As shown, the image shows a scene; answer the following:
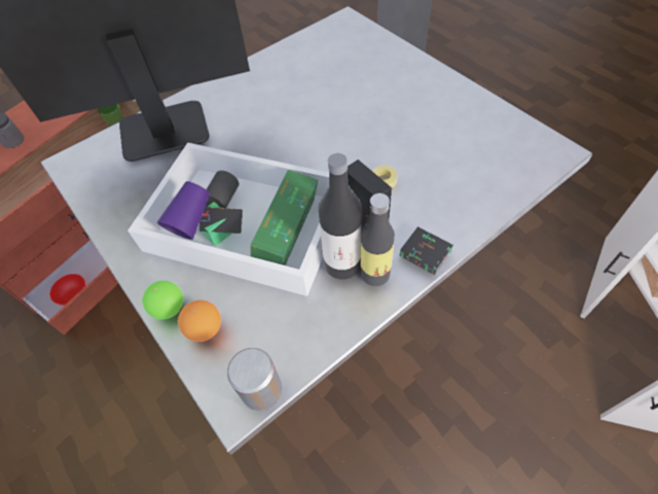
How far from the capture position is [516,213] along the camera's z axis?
1.017m

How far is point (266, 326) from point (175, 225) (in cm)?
26.0

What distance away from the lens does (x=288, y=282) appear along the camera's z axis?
90.8 centimetres

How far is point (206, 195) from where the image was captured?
945 mm

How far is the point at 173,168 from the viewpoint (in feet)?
3.415

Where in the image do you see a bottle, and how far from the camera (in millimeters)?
(376,243), 815 millimeters

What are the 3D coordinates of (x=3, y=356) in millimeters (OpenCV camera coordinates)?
(-1292, 435, 1861)

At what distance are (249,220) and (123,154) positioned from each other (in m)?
0.395

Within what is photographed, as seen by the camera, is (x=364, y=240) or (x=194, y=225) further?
(x=194, y=225)

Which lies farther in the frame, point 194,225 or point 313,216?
point 313,216

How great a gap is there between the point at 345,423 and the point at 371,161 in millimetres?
983

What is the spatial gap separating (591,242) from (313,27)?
1.466 m

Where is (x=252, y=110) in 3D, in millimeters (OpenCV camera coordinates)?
(-204, -363, 1249)

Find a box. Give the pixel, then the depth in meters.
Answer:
(426, 250), 0.944 meters

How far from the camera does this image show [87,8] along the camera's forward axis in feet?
3.069

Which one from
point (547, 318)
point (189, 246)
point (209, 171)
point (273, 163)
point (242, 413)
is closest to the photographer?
point (242, 413)

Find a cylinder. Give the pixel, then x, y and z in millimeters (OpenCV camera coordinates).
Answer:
[222,188], at (-232, -127, 1024)

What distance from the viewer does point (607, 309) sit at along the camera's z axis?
1.843 m

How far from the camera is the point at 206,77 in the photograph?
3.723ft

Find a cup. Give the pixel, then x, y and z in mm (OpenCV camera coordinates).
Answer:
(185, 211), at (-279, -69, 911)

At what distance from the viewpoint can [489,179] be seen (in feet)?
3.523
